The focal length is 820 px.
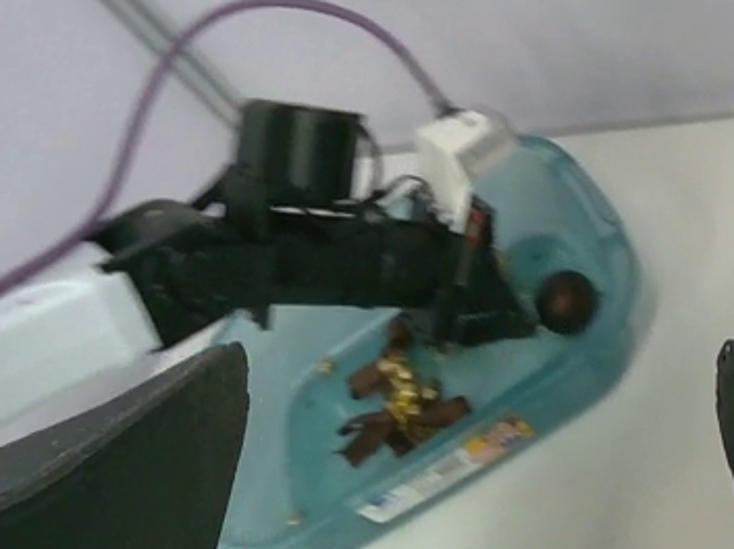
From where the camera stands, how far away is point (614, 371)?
1.721 ft

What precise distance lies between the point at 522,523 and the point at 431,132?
0.258 meters

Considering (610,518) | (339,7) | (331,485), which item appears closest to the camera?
(610,518)

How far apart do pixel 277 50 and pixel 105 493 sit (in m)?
0.811

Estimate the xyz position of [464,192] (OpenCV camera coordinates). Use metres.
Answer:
(0.060, -0.049, 0.489)

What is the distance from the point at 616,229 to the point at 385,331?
22.9cm

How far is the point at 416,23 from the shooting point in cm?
73.5

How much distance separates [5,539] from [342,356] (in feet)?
2.130

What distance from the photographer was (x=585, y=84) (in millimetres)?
700

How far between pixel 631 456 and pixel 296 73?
0.560 metres

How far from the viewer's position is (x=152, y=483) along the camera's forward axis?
0.370 ft

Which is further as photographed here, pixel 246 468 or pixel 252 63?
pixel 252 63

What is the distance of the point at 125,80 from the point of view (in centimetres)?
90.9

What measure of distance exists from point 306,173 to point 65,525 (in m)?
0.385

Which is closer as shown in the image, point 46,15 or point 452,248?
point 452,248

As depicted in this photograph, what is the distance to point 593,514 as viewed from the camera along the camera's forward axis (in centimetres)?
49.4

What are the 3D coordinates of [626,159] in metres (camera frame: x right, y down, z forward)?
(0.221, -0.098, 0.668)

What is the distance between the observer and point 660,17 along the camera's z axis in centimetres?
60.1

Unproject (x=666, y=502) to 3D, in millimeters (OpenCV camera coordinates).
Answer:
(180, 137, 469)

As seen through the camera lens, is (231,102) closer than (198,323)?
No

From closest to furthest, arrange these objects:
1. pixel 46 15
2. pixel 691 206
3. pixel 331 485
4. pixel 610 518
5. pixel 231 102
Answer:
1. pixel 610 518
2. pixel 691 206
3. pixel 331 485
4. pixel 46 15
5. pixel 231 102

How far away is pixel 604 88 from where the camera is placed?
2.268 ft

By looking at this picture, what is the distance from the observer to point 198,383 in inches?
5.12
